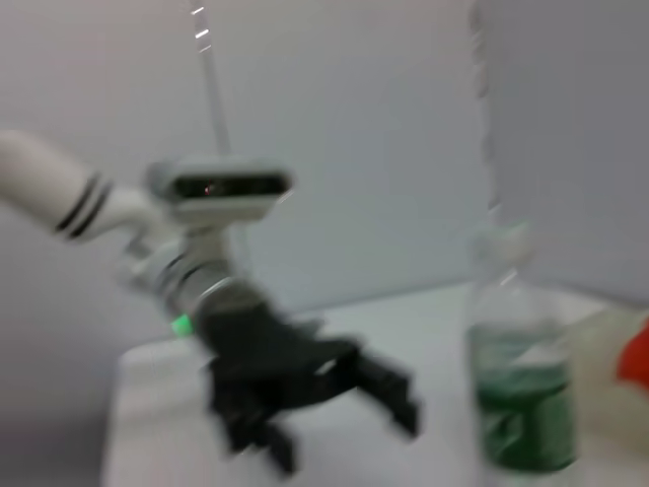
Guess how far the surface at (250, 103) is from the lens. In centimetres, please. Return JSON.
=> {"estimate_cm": 83.3}
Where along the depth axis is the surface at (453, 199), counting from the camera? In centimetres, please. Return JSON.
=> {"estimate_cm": 94.1}
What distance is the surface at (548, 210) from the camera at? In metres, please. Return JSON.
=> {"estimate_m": 0.840}
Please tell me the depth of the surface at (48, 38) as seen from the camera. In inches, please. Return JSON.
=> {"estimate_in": 29.6}
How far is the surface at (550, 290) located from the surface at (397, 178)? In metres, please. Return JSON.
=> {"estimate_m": 0.269}
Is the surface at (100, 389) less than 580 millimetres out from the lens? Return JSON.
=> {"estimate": false}
